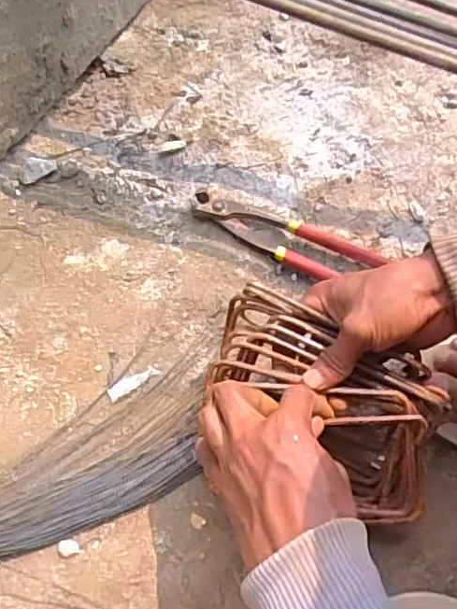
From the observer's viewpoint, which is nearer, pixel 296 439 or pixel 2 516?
pixel 296 439

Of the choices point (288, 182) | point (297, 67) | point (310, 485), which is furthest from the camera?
point (297, 67)

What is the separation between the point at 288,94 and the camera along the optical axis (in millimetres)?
639

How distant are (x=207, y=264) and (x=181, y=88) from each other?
0.789 ft

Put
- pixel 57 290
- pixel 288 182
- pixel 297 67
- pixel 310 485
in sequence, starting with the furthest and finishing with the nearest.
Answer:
pixel 297 67
pixel 288 182
pixel 57 290
pixel 310 485

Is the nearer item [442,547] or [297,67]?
[442,547]

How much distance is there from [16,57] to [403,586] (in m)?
0.551

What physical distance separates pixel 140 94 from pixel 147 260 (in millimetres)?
221

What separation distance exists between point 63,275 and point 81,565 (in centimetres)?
24.6

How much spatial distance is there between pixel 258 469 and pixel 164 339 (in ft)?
0.673

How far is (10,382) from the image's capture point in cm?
49.6

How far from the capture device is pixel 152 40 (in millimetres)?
679

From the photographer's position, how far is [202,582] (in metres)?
0.442

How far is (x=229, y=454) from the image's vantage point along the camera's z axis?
36.1cm

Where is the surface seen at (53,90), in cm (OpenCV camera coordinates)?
(-19.3, -23.7, 60.1)

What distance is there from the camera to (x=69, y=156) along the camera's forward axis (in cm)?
59.5

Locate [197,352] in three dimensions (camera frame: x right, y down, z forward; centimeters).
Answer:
(-2.8, 4.1, 51.7)

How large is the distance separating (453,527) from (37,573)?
316mm

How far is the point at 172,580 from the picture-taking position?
0.441 m

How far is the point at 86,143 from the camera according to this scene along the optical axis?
0.605 m

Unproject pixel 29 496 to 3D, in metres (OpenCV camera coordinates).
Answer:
(-0.154, 0.146, 0.452)

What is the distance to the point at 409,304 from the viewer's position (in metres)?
0.392

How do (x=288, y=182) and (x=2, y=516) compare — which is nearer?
(x=2, y=516)
